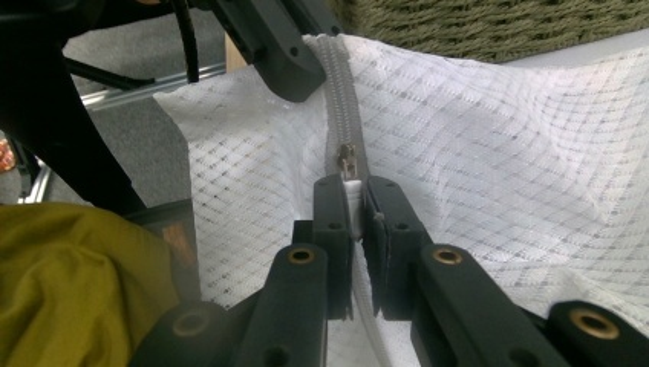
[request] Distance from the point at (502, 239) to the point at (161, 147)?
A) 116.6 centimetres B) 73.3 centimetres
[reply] A
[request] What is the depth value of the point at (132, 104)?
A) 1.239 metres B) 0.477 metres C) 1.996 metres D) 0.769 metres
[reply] A
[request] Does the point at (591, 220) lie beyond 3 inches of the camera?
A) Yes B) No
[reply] A
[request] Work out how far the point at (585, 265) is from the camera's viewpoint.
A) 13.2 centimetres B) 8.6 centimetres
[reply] A
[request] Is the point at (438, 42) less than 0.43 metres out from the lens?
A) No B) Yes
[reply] B
